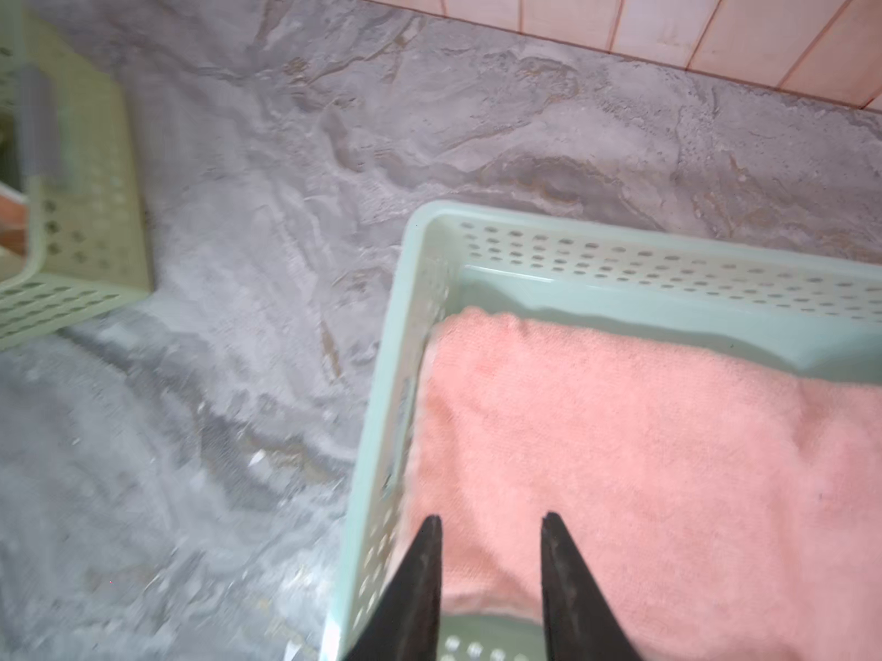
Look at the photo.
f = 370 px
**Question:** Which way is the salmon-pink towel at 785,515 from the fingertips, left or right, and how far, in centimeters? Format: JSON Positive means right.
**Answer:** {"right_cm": 18.1}

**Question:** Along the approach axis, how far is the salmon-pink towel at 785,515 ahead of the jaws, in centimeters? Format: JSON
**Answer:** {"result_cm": 8.9}

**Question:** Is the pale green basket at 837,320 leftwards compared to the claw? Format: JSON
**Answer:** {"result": false}

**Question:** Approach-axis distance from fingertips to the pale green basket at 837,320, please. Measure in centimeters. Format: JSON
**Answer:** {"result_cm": 16.5}

